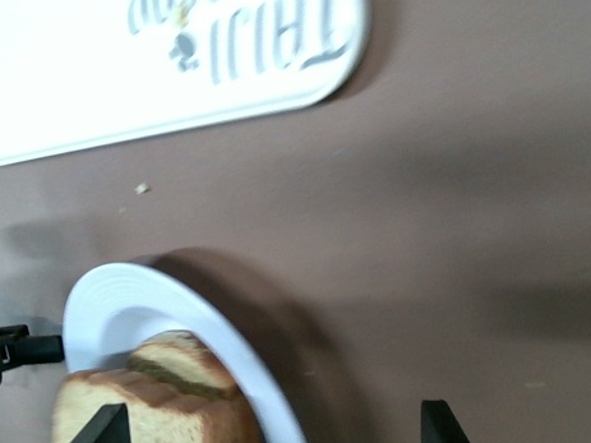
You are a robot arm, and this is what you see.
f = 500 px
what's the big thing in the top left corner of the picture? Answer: it's a white, flat tray-like piece with a rounded corner and grey lettering.
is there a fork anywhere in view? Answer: no, there's no fork in view
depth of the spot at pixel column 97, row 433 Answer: 5.1 in.
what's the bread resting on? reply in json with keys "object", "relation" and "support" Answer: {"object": "bread", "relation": "on", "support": "white round plate"}
